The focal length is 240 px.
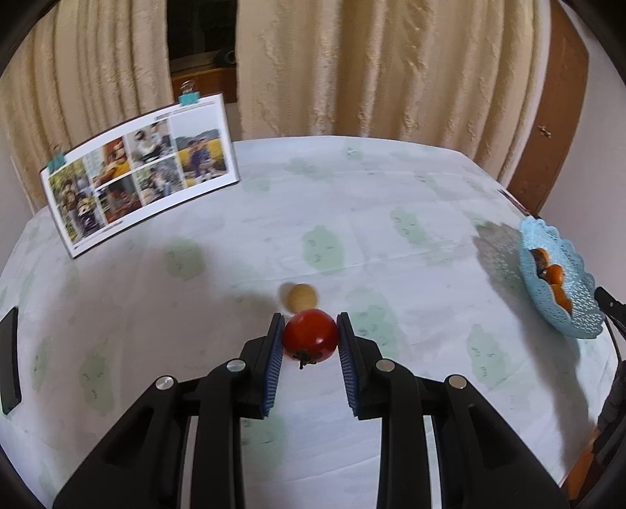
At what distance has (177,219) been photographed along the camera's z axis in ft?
0.923

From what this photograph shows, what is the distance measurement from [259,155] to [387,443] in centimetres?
42.7

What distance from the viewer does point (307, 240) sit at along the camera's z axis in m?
0.266

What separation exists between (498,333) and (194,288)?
317 millimetres

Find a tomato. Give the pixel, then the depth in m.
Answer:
[310, 336], 0.103 m

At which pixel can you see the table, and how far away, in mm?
(391, 234), 280 mm

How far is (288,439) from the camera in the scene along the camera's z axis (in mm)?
133

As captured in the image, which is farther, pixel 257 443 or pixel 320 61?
pixel 320 61

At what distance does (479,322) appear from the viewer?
19.9 centimetres

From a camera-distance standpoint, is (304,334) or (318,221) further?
(318,221)

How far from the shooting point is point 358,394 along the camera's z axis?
6.6 centimetres

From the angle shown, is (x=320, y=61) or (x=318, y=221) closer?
(x=318, y=221)

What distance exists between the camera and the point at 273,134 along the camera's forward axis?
24.38 inches

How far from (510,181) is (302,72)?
4.875 ft

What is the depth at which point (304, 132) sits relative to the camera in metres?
0.579

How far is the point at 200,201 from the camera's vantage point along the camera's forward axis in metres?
0.308

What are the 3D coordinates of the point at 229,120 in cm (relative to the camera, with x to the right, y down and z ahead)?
(-20.9, -35.7, 52.6)

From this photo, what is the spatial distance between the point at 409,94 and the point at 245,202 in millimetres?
600

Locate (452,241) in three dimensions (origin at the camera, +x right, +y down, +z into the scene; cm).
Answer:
(18.9, -2.2, 28.0)
